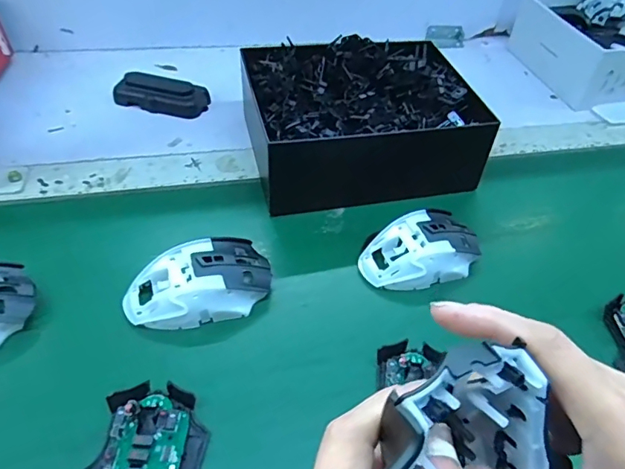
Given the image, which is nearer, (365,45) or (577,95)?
(365,45)

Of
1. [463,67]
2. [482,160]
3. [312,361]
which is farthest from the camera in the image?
[463,67]

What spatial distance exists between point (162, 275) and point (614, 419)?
1.072 ft

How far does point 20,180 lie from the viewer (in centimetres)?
50.5

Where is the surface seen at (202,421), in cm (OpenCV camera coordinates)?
(-7.5, 12.8, 34.5)

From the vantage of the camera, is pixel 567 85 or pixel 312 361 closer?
pixel 312 361

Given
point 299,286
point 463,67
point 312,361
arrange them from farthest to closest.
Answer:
1. point 463,67
2. point 299,286
3. point 312,361

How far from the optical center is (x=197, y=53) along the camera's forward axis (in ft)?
2.342

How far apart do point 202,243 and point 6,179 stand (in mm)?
230

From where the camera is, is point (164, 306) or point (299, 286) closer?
point (164, 306)

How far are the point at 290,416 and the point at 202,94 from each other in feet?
1.334

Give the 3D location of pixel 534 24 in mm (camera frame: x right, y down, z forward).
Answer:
(325, -308, 705)

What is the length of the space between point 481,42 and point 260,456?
730 mm

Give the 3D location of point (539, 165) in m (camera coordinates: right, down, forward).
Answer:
(0.281, -0.085, 0.597)

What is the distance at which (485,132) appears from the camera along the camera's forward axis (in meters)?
0.488

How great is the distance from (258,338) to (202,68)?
0.439 metres

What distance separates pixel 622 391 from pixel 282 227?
0.352 m

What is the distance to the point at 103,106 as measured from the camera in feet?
1.990

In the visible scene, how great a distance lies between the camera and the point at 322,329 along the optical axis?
40.5 centimetres

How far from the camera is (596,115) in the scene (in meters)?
0.650

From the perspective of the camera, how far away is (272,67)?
0.540 metres

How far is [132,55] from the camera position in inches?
27.40

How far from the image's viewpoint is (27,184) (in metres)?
0.505
